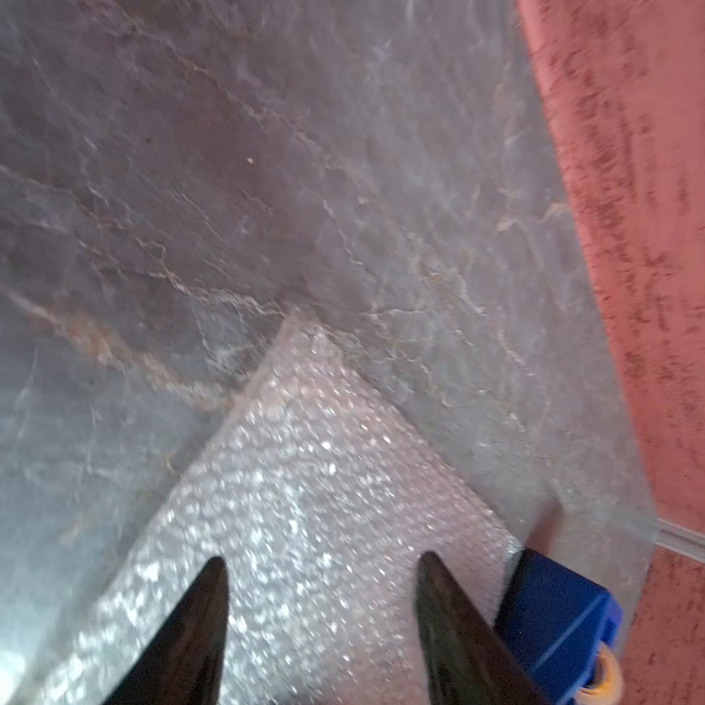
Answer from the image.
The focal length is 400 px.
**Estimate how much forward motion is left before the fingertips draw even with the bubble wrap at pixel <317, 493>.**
approx. 8.4 cm

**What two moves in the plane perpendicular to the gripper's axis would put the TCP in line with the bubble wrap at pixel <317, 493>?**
0.3 cm left, 6.2 cm down

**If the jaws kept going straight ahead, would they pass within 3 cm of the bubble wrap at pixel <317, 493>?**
no

